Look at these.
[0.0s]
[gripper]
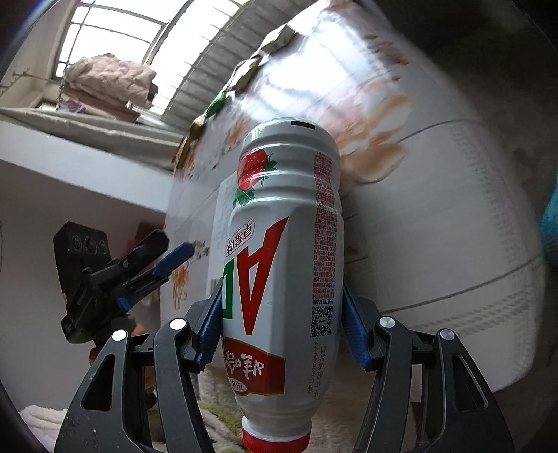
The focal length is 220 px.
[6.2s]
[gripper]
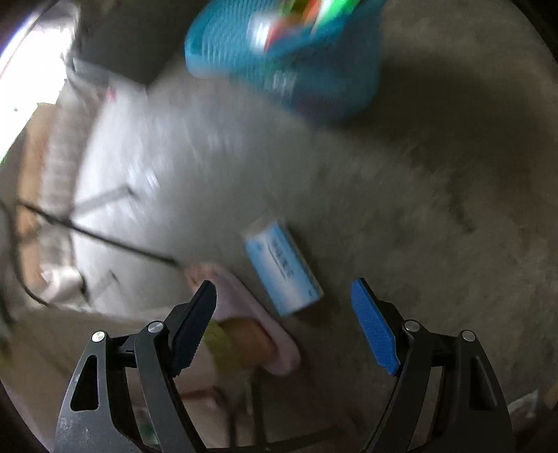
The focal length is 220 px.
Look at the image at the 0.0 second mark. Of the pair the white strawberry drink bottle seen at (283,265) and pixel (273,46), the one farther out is pixel (273,46).
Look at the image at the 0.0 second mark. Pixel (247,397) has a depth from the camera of 76 mm.
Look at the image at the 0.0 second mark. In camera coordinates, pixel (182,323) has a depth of 75 mm.
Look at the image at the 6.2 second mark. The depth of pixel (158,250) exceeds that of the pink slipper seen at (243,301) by 138 mm.
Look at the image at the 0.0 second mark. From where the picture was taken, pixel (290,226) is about 85 mm away.
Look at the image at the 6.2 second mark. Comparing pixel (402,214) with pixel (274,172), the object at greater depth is pixel (274,172).
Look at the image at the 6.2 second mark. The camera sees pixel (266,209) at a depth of 334 mm.
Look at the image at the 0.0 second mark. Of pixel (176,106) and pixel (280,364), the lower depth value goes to pixel (280,364).
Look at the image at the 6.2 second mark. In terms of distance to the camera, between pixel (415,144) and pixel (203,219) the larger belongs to pixel (203,219).
